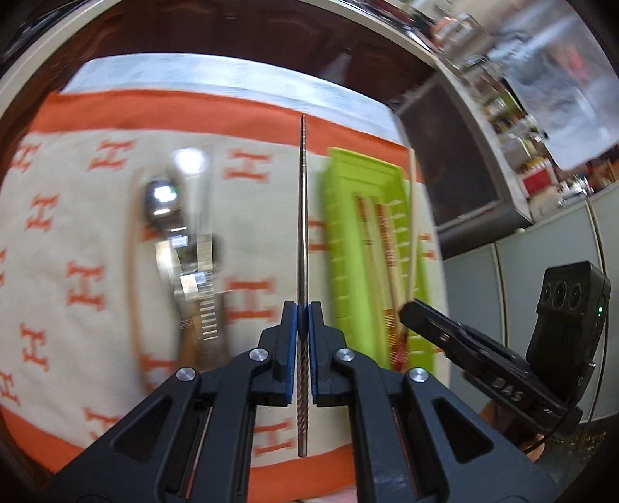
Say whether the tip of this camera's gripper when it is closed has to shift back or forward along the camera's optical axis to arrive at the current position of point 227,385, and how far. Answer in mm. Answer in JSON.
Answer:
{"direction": "back", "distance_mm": 70}

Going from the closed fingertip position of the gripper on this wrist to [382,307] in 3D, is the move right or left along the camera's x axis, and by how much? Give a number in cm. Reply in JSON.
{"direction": "right", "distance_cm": 9.2}

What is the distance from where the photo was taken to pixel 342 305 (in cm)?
23.4

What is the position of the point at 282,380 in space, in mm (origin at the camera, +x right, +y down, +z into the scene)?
(-7, 46, 70)

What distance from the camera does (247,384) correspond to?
0.203ft

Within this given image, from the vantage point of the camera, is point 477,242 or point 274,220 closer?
point 274,220

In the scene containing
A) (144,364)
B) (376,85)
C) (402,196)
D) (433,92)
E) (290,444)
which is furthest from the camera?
(376,85)

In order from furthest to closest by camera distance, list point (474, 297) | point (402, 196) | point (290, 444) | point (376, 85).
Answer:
point (376, 85), point (474, 297), point (402, 196), point (290, 444)

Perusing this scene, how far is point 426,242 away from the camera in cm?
33.2

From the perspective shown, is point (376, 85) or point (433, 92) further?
point (376, 85)

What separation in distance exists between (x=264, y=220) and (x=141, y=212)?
5.02 inches

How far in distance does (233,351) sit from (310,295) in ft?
0.313

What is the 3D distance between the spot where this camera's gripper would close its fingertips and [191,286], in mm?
118

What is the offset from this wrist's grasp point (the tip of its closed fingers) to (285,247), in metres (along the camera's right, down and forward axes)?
(-0.018, -0.032, 0.113)

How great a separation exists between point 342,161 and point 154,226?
8.49 inches

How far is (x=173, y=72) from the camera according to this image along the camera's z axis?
0.845 feet

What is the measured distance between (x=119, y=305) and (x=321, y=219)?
9.04 inches

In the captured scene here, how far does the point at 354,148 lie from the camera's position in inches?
13.31

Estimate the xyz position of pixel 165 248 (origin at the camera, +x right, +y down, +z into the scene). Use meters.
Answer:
(-0.126, 0.004, 0.192)

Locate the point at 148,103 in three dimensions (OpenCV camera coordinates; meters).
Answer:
(-0.202, -0.183, 0.222)

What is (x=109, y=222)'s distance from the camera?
0.175 m

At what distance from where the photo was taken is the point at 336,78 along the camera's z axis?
0.715 metres

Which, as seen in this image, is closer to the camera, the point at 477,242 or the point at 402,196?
the point at 402,196

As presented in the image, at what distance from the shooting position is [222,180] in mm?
236

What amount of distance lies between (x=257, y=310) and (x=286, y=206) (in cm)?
11.5

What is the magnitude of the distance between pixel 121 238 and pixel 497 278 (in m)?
0.760

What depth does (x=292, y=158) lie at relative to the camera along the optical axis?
0.282m
